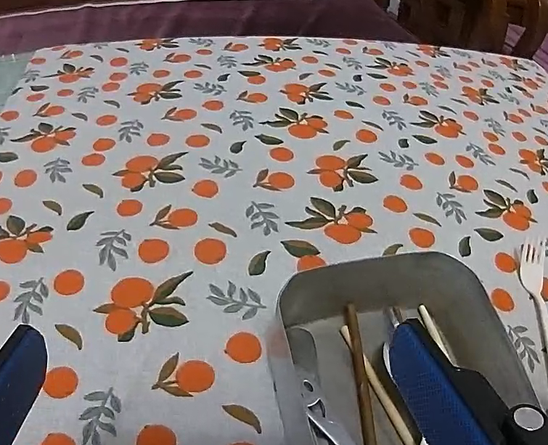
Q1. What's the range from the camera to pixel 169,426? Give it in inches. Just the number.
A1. 8.6

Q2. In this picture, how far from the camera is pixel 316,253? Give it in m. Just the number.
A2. 0.320

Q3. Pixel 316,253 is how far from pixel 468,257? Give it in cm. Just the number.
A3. 12.6

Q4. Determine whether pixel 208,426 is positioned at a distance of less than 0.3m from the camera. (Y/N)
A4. Y

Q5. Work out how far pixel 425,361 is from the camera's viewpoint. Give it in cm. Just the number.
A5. 10.0

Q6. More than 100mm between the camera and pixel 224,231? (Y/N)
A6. Y

